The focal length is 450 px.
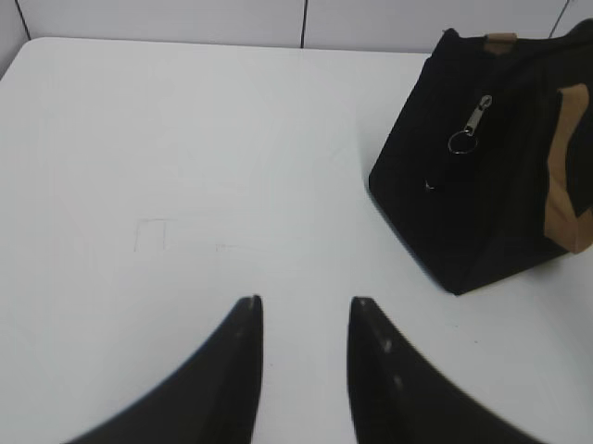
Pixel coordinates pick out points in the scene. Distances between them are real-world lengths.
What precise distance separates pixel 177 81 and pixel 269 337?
0.422 m

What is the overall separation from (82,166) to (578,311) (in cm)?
53.1

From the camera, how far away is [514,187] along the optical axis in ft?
1.135

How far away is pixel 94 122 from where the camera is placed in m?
0.579

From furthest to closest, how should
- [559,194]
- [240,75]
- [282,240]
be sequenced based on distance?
[240,75] > [282,240] > [559,194]

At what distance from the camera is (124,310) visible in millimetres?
397

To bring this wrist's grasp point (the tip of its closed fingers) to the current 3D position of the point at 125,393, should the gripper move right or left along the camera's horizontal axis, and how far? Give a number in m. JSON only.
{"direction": "left", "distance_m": 0.134}

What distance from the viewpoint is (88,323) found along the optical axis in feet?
1.271

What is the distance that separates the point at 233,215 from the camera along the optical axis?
1.577 feet

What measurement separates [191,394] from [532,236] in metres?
0.371

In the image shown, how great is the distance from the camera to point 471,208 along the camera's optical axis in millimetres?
380

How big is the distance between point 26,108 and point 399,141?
480 mm

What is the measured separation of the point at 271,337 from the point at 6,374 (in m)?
0.207

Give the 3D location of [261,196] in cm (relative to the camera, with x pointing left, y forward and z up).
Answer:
(4.1, 50.1, 1.4)

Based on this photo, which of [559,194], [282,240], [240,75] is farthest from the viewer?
[240,75]

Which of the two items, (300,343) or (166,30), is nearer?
(300,343)

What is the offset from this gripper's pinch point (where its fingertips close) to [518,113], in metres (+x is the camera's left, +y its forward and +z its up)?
(-0.152, 0.203, 0.100)

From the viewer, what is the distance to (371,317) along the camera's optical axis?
0.341 ft

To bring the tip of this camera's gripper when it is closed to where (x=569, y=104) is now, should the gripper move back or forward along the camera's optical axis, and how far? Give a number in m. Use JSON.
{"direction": "forward", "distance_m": 0.187}

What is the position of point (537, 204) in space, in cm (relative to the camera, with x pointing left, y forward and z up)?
(-18.4, 35.4, 0.3)

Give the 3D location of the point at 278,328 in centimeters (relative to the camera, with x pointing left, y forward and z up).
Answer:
(1.8, 39.3, -10.3)

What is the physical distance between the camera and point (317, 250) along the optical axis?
1.488 ft

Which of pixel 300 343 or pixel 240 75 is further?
pixel 240 75

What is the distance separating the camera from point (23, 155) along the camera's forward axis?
53.0 cm

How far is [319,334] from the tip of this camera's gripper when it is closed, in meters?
0.281

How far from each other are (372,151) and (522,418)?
32.4 centimetres

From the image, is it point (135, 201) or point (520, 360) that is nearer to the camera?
point (520, 360)
